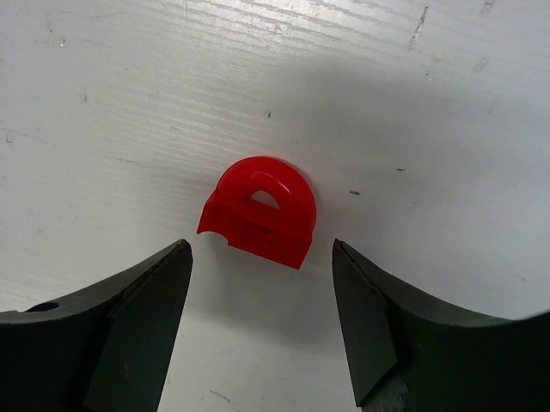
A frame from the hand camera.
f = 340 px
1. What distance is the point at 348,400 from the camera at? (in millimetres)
211 millimetres
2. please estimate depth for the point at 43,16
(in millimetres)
136 millimetres
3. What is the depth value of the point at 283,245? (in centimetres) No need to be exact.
15 centimetres
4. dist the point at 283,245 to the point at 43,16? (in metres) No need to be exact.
0.14 metres
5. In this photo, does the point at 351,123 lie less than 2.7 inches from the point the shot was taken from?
no
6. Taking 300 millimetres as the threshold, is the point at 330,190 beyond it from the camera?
no
